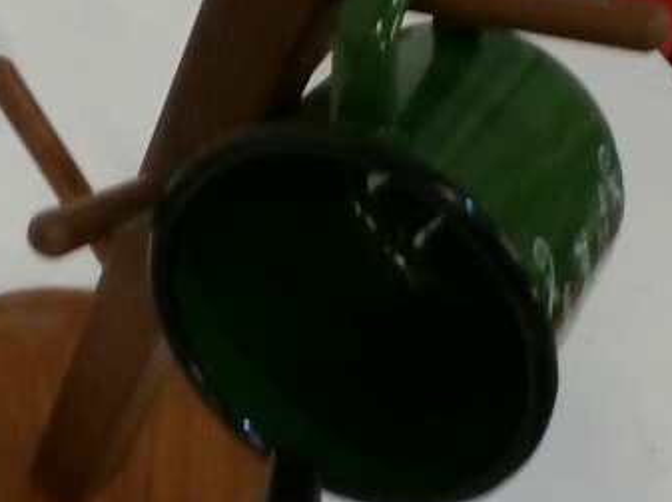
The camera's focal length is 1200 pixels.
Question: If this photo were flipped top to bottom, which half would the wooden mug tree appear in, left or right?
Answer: left

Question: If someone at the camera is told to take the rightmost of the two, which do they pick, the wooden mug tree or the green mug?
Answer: the green mug

